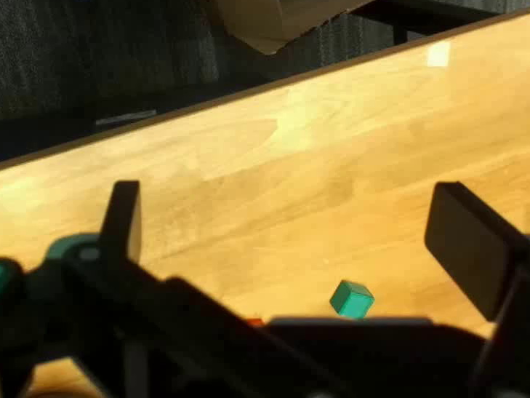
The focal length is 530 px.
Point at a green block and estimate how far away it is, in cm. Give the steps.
Pixel: (352, 300)
Opposite edges: (335, 290), (368, 310)
Apparent span = sqrt((368 - 335)**2 + (310 - 290)**2) = 39 px
True span ~ 4.7 cm
Distance from the camera = focal length * true span / apparent span = 530 * 4.7 / 39 = 63.9 cm
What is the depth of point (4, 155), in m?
1.060
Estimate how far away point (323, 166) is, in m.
0.548
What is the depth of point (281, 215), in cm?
56.4
